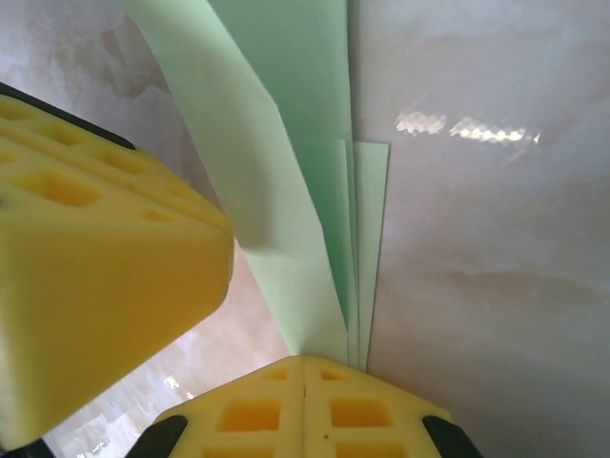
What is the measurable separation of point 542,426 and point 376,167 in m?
0.052

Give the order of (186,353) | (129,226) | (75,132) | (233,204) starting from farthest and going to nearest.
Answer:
1. (186,353)
2. (233,204)
3. (75,132)
4. (129,226)

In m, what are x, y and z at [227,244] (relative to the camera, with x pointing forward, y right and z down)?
(0.067, -0.014, 0.002)

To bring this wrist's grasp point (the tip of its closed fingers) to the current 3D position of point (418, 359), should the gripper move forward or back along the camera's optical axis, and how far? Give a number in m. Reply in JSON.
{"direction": "back", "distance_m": 0.021}

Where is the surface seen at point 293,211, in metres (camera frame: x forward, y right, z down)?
(0.081, -0.003, -0.005)

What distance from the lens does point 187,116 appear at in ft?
0.318

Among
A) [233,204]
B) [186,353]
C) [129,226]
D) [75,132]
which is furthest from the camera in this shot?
[186,353]

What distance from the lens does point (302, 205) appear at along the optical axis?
0.080 meters

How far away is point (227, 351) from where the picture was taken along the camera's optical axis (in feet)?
0.360

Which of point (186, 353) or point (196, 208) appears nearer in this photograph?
point (196, 208)

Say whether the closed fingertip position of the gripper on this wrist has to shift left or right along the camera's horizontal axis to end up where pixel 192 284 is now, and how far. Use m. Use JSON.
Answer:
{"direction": "left", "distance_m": 0.019}

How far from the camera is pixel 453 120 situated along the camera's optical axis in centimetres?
6.0

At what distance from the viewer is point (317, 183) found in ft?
0.250

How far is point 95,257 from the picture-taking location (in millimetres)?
46

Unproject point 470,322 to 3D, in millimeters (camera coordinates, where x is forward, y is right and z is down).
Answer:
(65, 29, 15)

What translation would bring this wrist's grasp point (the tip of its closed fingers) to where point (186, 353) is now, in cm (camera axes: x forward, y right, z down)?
(3.1, -4.0, 0.5)

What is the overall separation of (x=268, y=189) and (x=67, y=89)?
0.107m

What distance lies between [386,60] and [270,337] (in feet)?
0.228

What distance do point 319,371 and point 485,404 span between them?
3.2 centimetres

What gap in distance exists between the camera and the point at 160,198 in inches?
2.59

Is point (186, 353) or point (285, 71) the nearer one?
point (285, 71)

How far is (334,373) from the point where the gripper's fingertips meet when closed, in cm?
1.5

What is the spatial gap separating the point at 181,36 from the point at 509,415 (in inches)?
4.13

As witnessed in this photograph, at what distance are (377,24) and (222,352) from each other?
0.307 ft

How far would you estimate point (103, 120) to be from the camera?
12.8 centimetres

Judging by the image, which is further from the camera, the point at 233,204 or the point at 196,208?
the point at 233,204

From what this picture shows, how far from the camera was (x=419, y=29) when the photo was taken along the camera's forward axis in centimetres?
6.0
